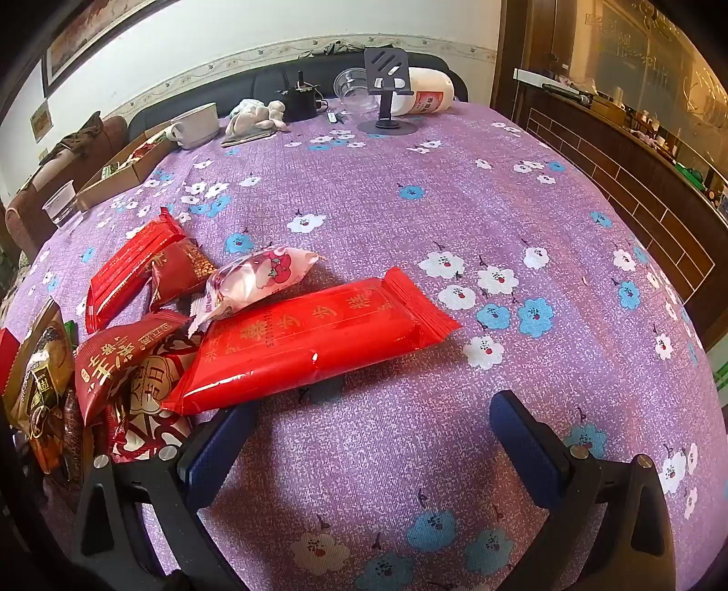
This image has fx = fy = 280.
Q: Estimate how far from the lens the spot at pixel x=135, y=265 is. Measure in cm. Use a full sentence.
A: The camera is separated from the spot at pixel x=135, y=265 by 14.9cm.
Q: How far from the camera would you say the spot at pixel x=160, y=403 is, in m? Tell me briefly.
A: The spot at pixel x=160, y=403 is at a depth of 0.085m.
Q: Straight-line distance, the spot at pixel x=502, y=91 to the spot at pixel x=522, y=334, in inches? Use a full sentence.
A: The spot at pixel x=522, y=334 lies at a distance from the spot at pixel x=502, y=91 of about 62.1in.
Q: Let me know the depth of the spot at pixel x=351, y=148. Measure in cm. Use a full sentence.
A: The camera sees the spot at pixel x=351, y=148 at a depth of 27.0cm.
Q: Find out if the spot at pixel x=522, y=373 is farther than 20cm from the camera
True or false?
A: false
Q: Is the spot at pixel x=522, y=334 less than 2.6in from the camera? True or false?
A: false
